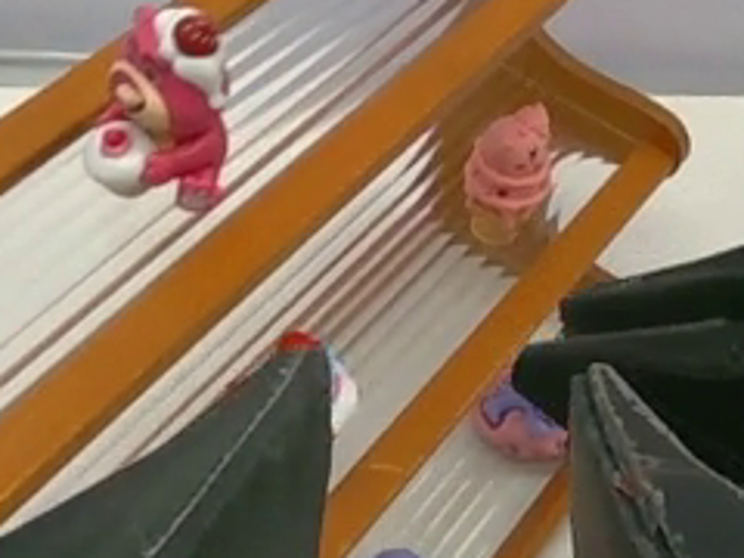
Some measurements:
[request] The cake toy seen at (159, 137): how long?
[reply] 5.5 centimetres
